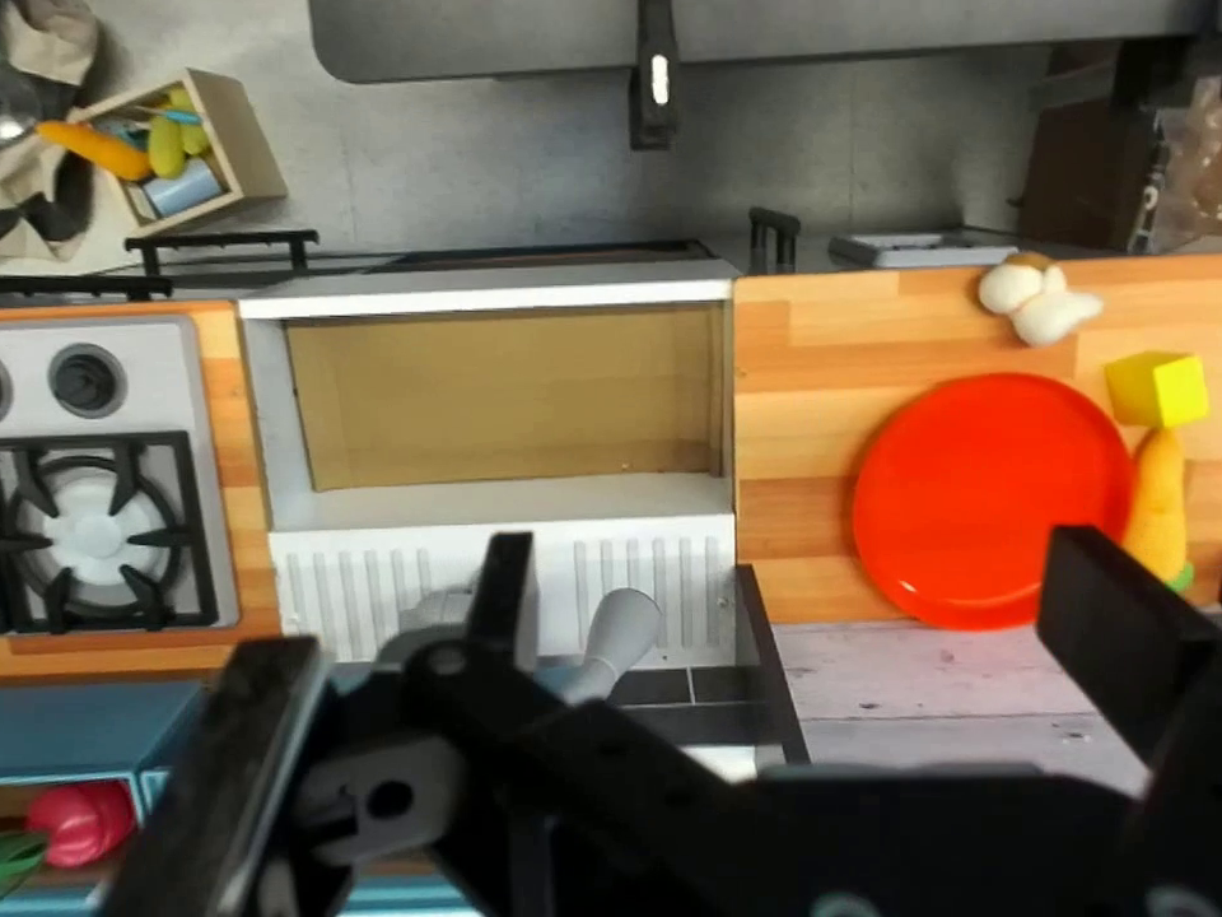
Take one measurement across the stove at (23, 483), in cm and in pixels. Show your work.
Real span ≈ 21.5 cm
Opposite edges: (18, 324), (29, 632)
Span in pixels = √((29 - 18)² + (632 - 324)²) = 308 px
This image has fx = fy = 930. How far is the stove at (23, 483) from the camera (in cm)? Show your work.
Distance from the camera = focal length × real span / span in pixels = 930 × 21.5 / 308 = 64.9 cm
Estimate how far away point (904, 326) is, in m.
0.601
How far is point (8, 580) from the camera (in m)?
0.634
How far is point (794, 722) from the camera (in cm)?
47.7
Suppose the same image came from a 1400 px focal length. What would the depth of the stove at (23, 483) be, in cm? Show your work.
Distance from the camera = focal length × real span / span in pixels = 1400 × 21.5 / 308 = 97.7 cm
